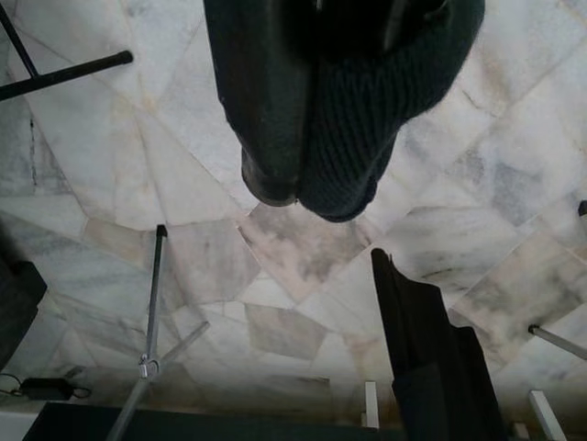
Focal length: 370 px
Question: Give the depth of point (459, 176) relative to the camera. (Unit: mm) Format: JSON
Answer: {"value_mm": 823}

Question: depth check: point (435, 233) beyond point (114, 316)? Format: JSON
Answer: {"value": false}

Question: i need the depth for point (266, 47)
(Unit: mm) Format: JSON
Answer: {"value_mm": 56}

